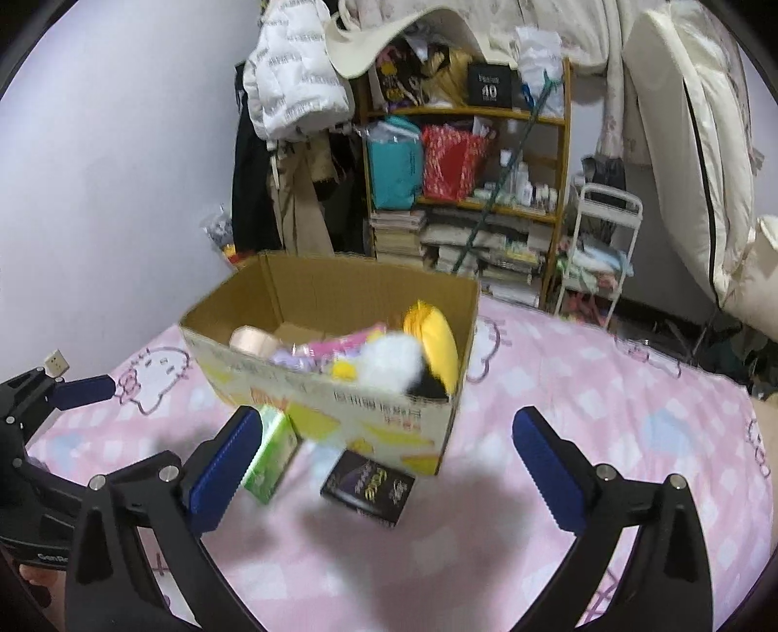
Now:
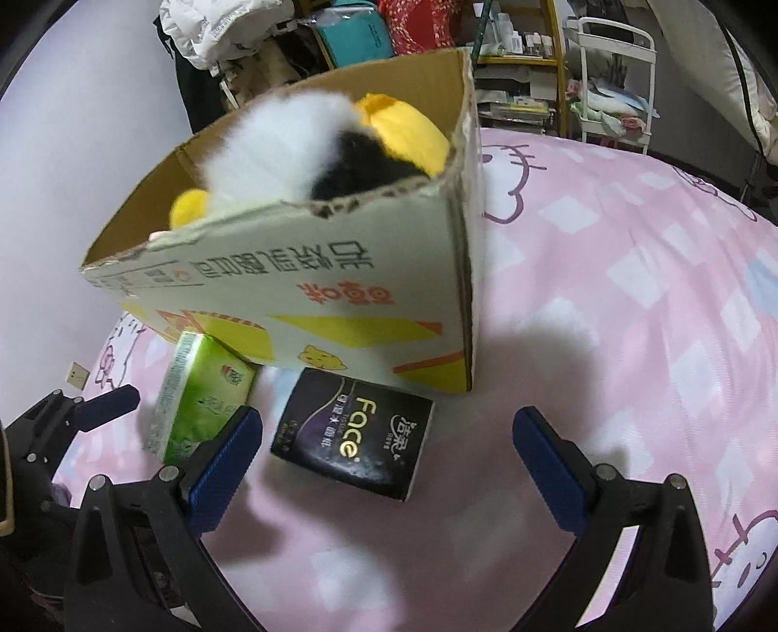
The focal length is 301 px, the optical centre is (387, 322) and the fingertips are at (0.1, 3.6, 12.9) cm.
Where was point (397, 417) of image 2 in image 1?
[397, 482]
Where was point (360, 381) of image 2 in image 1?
[376, 462]
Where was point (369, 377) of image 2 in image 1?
[383, 460]
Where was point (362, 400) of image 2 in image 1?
[380, 470]
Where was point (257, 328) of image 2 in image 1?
[336, 423]
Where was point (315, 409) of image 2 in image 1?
[349, 471]
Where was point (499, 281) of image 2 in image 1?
[463, 417]
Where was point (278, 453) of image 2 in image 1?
[326, 492]
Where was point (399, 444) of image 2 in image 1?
[397, 496]
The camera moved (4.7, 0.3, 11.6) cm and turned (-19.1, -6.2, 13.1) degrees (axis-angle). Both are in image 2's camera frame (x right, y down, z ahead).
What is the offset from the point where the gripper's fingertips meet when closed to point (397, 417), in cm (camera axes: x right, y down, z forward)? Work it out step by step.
Same point in image 1: (397, 482)
Lens distortion: too large to triangulate
Depth ≈ 12.0 cm
Right of the camera = (x − centre x) × depth ÷ focal length = (397 − 387) × 12.0 ÷ 301 = 0.4 cm
Down from the camera = (y − centre y) × depth ÷ focal length = (417 − 322) × 12.0 ÷ 301 = 3.8 cm
Offset = (right, down, depth) − fingertips = (0.4, 3.8, 12.0) − (0.1, 3.6, 12.9) = (0.3, 0.2, -0.9) cm
Between the fingers? yes
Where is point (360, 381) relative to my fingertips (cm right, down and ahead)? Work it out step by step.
Same point in image 1: (376, 462)
Lens distortion: small
Without the rotation = (376, 462) rotated by (19.1, 6.2, -13.1) degrees = (427, 349)
Shift in x = 427 − 360 = 67 px
Pixels from centre = 427 − 387 = 40 px
Depth = (focal length × move right − pixels from centre × move ahead) ÷ shift = (301 × 4.7 − 40 × 11.6) ÷ 67 = (1414.7 − 464) ÷ 67 = 950.7 ÷ 67 = 14.2 cm
Right of the camera = (x − centre x) × depth ÷ focal length = (360 − 387) × 14.2 ÷ 301 = -1.3 cm
Down from the camera = (y − centre y) × depth ÷ focal length = (381 − 322) × 14.2 ÷ 301 = 2.8 cm
Offset = (right, down, depth) − fingertips = (-1.3, 2.8, 14.2) − (0.1, 3.6, 12.9) = (-1.4, -0.8, 1.3) cm
Between the fingers? maybe
